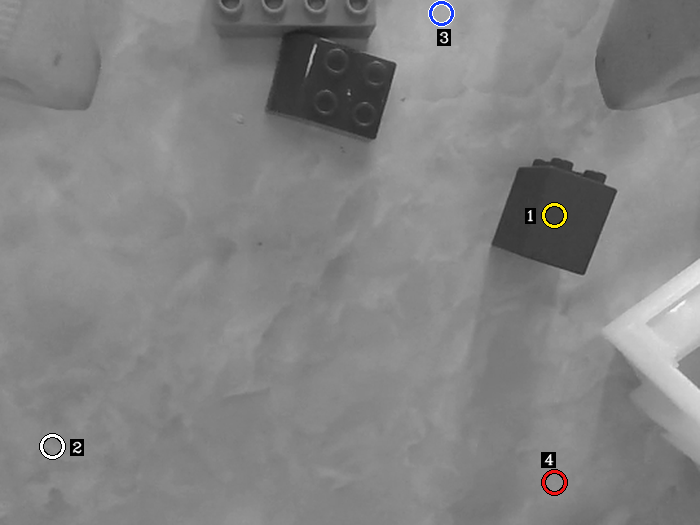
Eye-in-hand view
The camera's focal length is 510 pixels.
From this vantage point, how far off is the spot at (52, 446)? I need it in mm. 237 millimeters.
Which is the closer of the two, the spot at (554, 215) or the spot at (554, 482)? The spot at (554, 215).
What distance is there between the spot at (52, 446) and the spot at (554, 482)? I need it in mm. 255 millimeters.
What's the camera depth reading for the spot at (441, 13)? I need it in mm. 222 millimeters.
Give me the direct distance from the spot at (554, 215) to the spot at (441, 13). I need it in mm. 100 millimeters.
